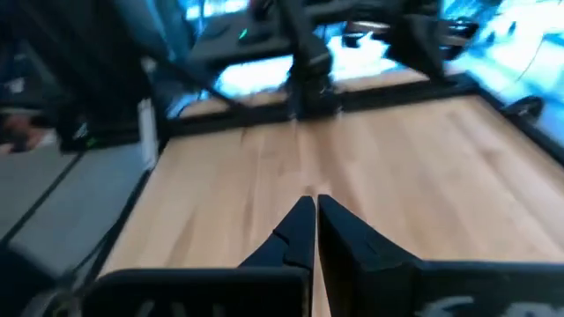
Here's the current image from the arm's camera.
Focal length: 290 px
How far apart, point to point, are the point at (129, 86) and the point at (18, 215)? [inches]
13.1 in.
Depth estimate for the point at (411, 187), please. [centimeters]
46.5 cm.
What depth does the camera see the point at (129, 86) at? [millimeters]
627 mm.
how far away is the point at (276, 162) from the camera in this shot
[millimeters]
566 mm.
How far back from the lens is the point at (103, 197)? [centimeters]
55.8 cm.
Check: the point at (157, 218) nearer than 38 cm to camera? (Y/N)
N.
